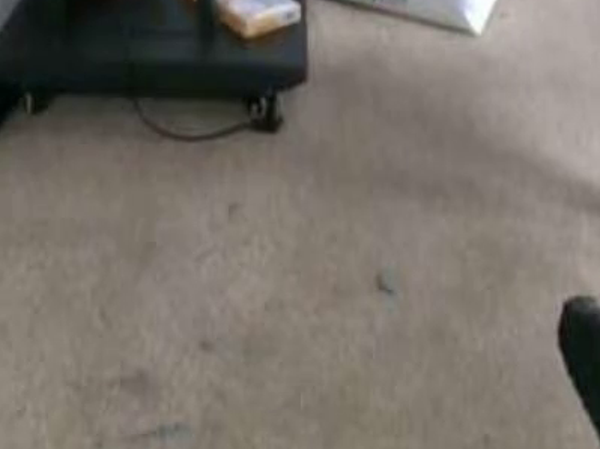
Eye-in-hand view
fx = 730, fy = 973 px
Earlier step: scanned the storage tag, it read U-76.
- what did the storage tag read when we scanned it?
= The storage tag read U-76.
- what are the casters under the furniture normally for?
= rolling it around
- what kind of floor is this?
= beige carpet, with some stains
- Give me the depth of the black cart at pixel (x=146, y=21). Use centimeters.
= 99.3
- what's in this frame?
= A stained beige carpet with a low black wheeled stand at the top left, a dark cable by its wheel, a white item at the top edge and a black object at the right edge.
